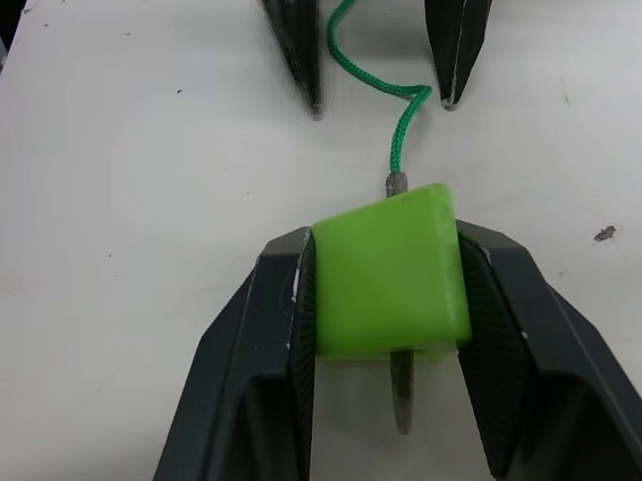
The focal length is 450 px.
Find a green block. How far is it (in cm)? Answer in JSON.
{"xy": [390, 288], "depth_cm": 7.9}
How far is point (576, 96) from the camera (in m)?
0.131
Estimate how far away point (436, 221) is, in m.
0.081
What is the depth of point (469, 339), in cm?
7.4
